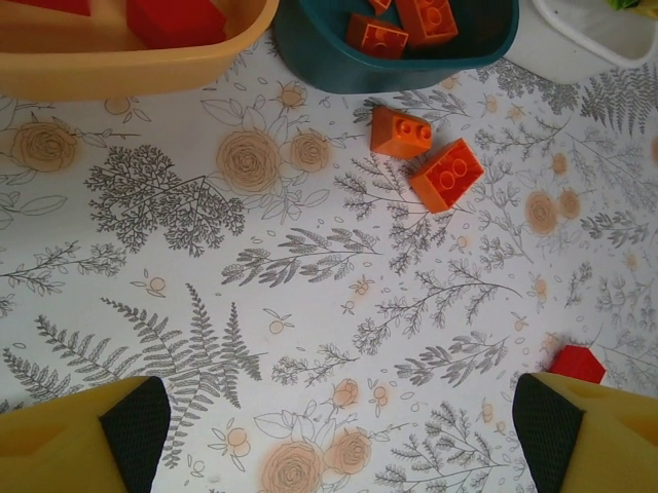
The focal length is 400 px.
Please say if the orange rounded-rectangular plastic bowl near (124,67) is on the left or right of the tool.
Left
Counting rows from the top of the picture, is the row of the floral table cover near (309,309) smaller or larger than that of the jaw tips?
Smaller
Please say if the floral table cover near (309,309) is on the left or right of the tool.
Left
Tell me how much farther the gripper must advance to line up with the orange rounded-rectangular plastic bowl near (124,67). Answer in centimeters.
11.3 centimeters
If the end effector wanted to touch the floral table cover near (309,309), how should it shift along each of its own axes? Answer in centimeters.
Left by 1.7 centimeters, down by 7.6 centimeters and forward by 14.4 centimeters
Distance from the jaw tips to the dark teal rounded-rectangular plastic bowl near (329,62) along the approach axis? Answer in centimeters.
17.9 centimeters
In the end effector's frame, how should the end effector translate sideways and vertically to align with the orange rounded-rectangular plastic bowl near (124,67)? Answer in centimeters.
Left by 8.9 centimeters and up by 6.7 centimeters
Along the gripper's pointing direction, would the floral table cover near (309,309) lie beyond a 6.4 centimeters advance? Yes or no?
Yes
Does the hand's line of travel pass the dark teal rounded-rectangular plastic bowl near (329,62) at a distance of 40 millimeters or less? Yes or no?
No
